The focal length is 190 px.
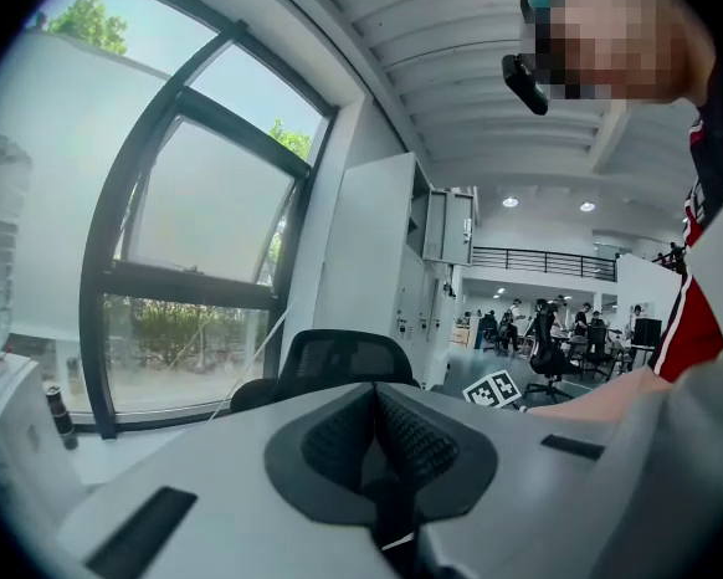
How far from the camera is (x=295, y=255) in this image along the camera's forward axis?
3.734 ft

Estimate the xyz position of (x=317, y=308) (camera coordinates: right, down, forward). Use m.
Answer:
(-0.230, 0.100, 0.966)

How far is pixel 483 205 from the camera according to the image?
549.0cm

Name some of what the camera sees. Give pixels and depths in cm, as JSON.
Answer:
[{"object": "chair", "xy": [338, 357], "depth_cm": 45.6}]

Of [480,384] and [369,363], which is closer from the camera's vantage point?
[480,384]

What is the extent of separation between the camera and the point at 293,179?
45.08 inches

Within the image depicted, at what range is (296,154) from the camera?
41.34 inches

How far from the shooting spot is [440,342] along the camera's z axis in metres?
1.56

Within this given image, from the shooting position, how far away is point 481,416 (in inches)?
2.27

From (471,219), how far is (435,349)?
1.06 meters

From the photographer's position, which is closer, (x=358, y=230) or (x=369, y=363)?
(x=369, y=363)

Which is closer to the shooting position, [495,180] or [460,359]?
[495,180]

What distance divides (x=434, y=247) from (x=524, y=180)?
1.87 m

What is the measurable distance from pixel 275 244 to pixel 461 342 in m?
5.62

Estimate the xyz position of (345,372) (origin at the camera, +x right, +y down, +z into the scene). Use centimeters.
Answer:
(-4.1, 21.0, 45.5)

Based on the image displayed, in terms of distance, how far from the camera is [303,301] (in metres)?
1.03

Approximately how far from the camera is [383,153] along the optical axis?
54.18 inches

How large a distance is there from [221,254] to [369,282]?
0.89 m
